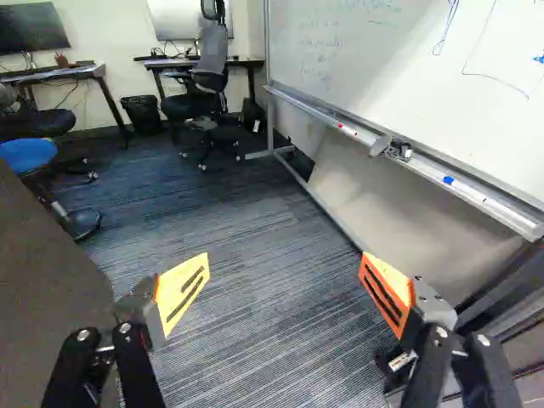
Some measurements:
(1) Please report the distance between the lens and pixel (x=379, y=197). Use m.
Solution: 1.08 m
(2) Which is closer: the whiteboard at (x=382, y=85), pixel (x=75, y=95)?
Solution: the whiteboard at (x=382, y=85)
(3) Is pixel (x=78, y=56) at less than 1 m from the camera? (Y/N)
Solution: N
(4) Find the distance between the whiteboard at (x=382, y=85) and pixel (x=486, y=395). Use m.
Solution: 0.93 m
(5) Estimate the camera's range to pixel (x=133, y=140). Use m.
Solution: 2.40 m
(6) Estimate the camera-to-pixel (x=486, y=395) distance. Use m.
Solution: 0.08 m
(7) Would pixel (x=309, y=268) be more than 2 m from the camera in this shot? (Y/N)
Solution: N
